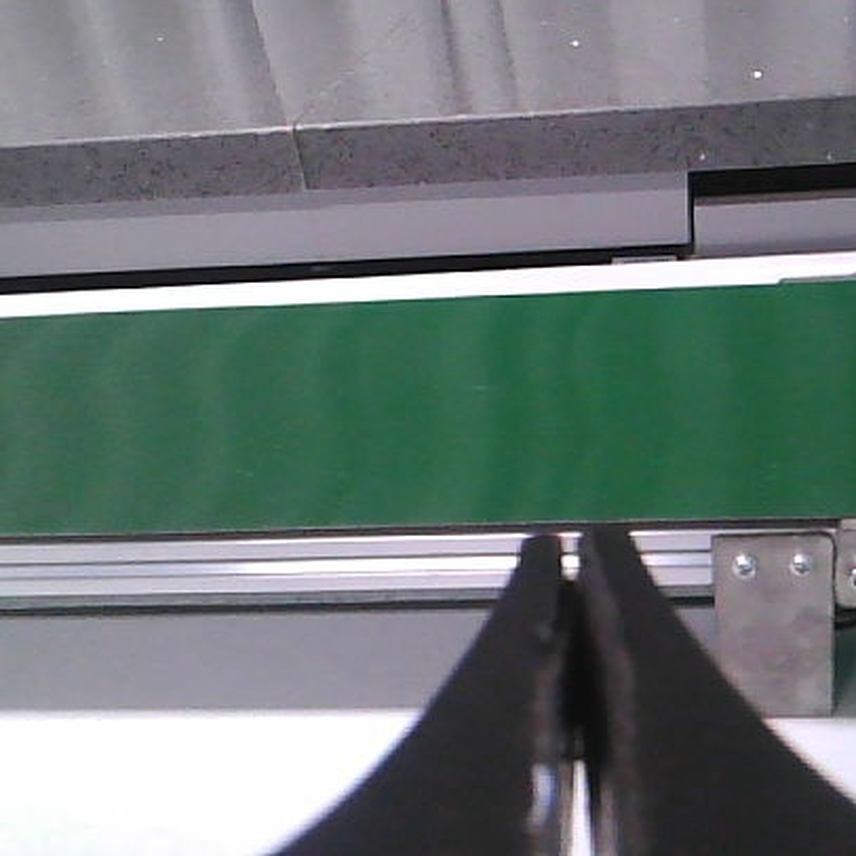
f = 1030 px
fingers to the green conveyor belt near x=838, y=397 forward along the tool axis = 21.4 cm
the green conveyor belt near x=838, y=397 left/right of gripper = right
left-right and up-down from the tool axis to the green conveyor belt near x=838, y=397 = right 8.8 cm, down 7.1 cm
